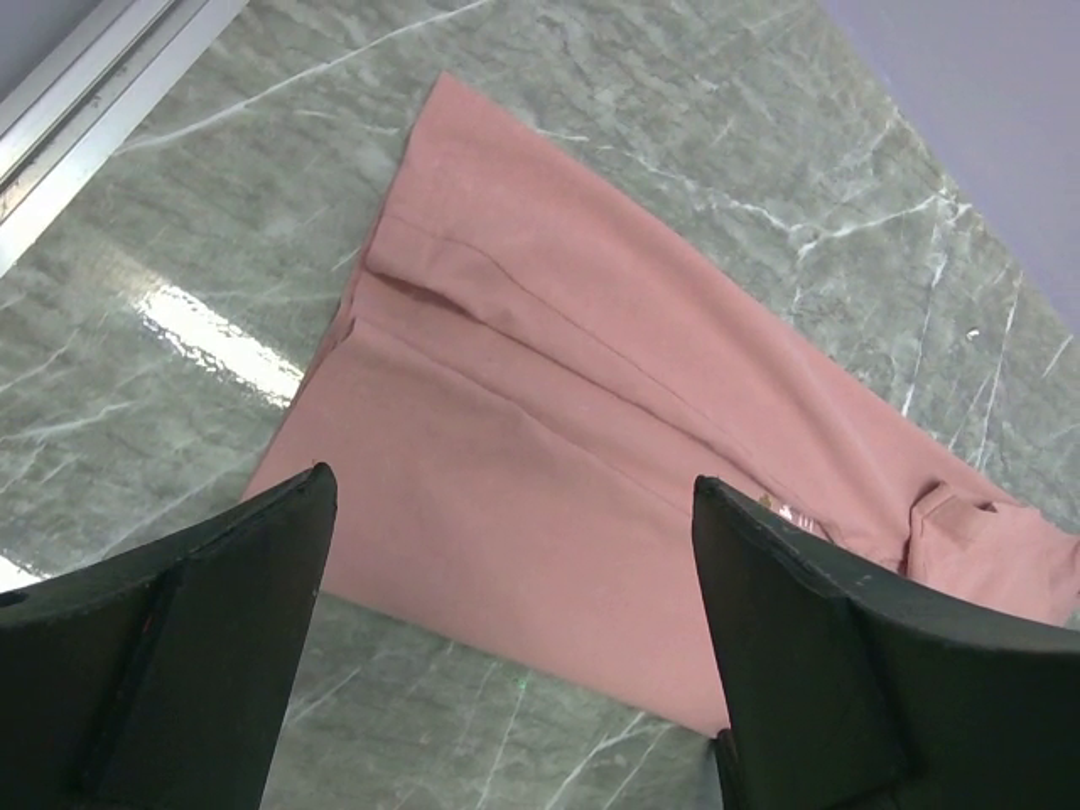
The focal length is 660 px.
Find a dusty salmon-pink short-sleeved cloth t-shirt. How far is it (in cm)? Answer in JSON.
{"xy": [530, 375], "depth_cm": 33.8}
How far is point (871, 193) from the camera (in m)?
0.47
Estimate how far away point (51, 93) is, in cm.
25.3
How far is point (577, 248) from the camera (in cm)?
35.2
